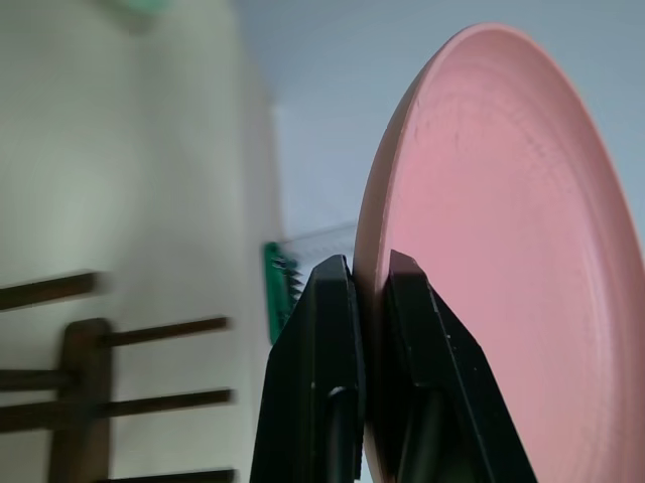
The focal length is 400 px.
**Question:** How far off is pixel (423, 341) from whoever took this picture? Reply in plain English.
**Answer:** Pixel (423, 341) sits about 0.066 meters away.

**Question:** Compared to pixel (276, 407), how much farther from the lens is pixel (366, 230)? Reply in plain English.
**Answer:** Pixel (366, 230) sits 0.024 meters further back.

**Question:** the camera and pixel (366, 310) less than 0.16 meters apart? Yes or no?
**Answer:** yes

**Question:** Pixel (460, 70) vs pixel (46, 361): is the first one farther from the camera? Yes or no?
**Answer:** no

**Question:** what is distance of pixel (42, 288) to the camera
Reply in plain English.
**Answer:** Approximately 0.142 meters.

